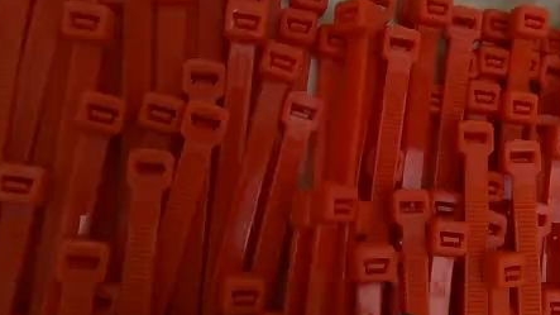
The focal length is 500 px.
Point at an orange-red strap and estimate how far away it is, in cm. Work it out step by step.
Pixel: (302, 109)
Opposite edges: (263, 279), (306, 94)
Size in pixels = √((306 − 263)² + (279 − 94)²) = 190 px
Real size ≈ 4.3 cm
Depth = focal length × real size / size in pixels = 500 × 4.3 / 190 = 11.3 cm
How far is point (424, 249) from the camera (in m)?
0.116
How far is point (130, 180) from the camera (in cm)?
10.4
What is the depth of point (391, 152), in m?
0.119
